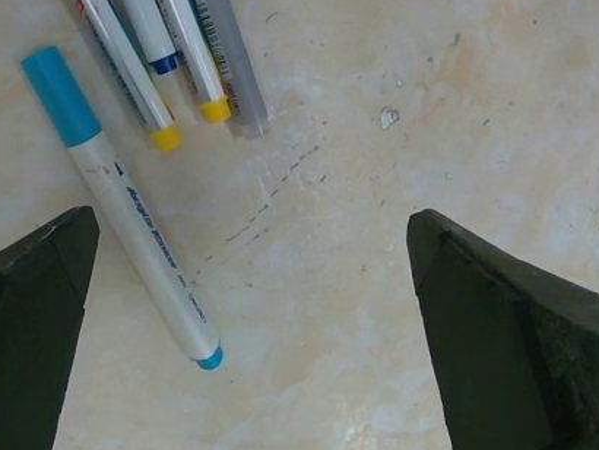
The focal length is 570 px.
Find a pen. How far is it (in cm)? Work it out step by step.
Location: (78, 127)
Opposite edges: (36, 51), (212, 368)
Size in pixels = sqrt((212 - 36)**2 + (368 - 51)**2) = 363 px
True size ~ 12.1 cm
Depth = focal length * true size / size in pixels = 570 * 12.1 / 363 = 19.0 cm
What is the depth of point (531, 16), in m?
0.241
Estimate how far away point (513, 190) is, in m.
0.249
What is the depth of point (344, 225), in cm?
22.3
